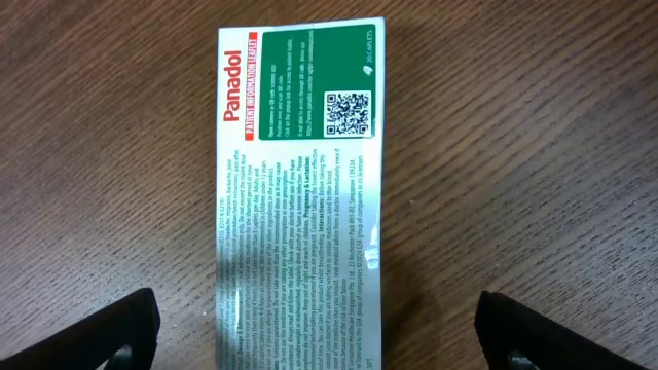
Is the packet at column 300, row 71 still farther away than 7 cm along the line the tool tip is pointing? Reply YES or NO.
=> NO
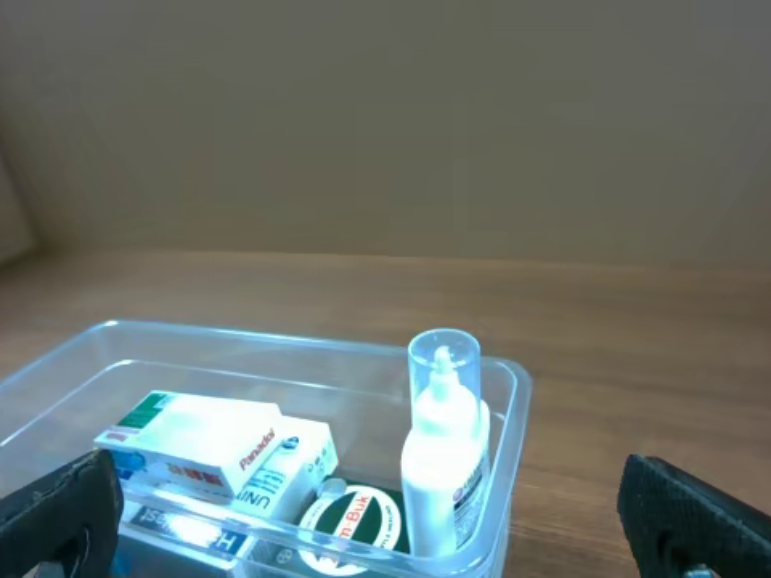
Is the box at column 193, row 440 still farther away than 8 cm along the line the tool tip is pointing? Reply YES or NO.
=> YES
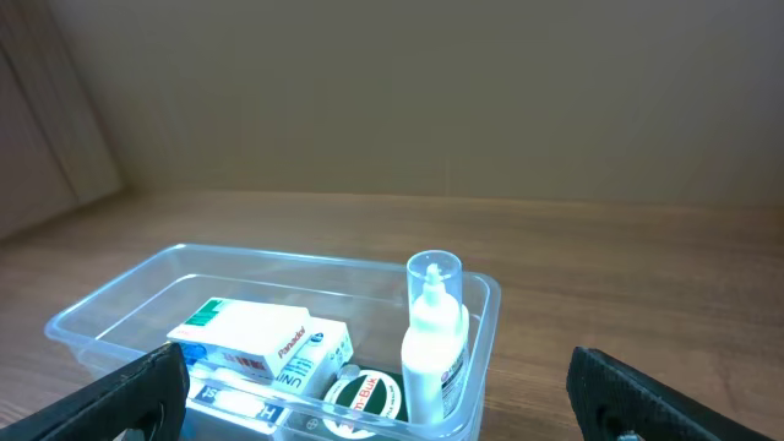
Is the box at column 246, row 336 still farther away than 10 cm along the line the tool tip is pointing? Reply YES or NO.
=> YES
